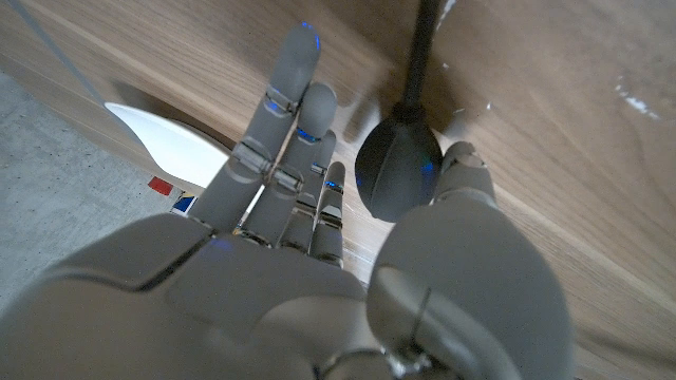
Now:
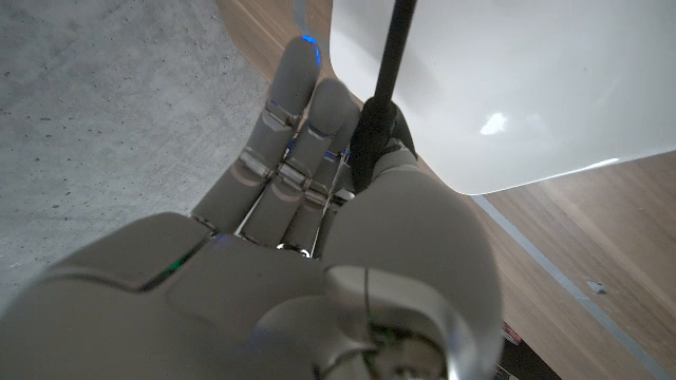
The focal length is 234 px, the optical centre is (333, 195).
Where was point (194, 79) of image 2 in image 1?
[57, 181]
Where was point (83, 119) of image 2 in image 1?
out of view
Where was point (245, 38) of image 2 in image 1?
[102, 141]
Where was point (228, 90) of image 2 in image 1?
[98, 177]
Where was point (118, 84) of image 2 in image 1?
out of view
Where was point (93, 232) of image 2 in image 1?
out of view
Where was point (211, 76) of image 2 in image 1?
[76, 172]
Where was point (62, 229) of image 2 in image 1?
out of view
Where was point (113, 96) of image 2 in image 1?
out of view
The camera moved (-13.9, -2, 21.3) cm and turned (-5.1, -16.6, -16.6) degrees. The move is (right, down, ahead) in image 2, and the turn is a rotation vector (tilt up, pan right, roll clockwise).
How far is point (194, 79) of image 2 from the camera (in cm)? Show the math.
In image 1: (57, 181)
Lens distortion: small, but non-square pixels can throw off triangulation
Estimated depth ≈ 52.9 cm
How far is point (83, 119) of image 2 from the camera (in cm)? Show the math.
In image 1: out of view, so can't triangulate
Estimated depth ≈ 40.5 cm
